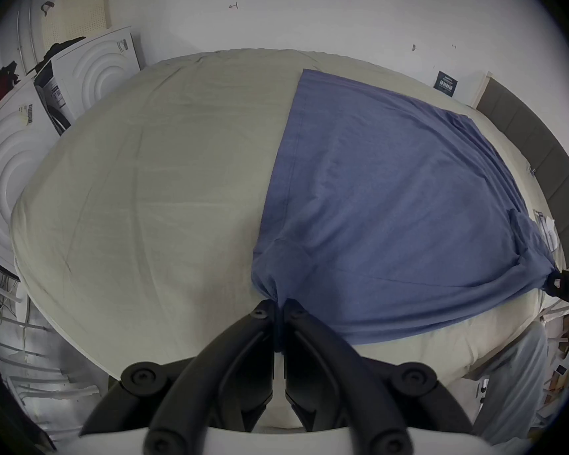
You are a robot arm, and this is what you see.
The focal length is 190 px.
Please tell me whether pixel x=367, y=67 or pixel x=299, y=119 is farther from the camera.
pixel x=367, y=67
Please tell me whether pixel x=204, y=339 or pixel x=143, y=119 is farther from the camera.
pixel x=143, y=119
Please tell me whether pixel x=371, y=223 or pixel x=199, y=316 is farther from the camera.
pixel x=371, y=223
How far back from the lens is pixel x=186, y=136 in cm?
around 21.5 centimeters
